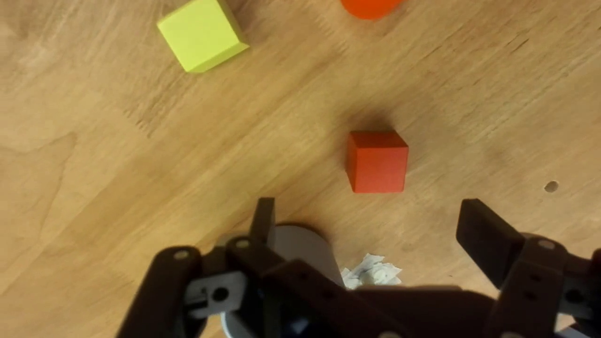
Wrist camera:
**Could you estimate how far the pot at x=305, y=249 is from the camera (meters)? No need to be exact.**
0.23 meters from the camera.

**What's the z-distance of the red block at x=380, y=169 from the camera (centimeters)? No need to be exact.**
Roughly 21 centimeters.

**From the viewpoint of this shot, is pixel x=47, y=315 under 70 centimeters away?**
Yes.

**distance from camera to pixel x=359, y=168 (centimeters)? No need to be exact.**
21 centimeters from the camera.

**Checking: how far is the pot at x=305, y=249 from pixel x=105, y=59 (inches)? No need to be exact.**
Close to 7 inches.

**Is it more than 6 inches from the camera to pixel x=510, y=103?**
Yes.

